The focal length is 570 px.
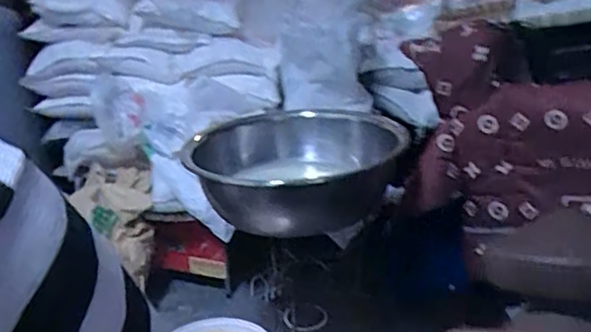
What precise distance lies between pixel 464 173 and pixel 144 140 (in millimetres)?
1226

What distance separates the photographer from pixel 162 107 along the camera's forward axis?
7.105 ft

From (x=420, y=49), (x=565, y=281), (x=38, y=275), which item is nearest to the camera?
(x=38, y=275)

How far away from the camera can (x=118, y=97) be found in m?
2.243

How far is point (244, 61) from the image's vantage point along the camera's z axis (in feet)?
7.229

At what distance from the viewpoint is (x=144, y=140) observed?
2154mm

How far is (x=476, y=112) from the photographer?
1.406m

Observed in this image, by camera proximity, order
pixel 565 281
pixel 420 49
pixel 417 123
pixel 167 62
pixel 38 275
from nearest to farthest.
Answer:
pixel 38 275, pixel 565 281, pixel 420 49, pixel 417 123, pixel 167 62

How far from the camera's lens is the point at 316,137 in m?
1.624

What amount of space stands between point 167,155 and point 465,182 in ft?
3.546

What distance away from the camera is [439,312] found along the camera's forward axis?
5.281 ft

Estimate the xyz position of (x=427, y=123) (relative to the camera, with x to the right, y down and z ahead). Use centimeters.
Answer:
(46.1, -14.9, 198.3)

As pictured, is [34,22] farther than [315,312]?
Yes

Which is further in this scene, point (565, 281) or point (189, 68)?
point (189, 68)

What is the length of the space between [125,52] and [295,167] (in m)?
1.049

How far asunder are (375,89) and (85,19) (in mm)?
1260

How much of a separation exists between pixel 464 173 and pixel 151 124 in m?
1.166

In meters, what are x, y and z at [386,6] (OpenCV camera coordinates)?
(0.359, -0.628, 2.235)

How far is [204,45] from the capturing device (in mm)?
2235

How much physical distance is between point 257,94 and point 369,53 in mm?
481

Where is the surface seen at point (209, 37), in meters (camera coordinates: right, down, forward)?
(-0.343, -0.515, 2.269)

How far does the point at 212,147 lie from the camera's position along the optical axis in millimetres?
1520
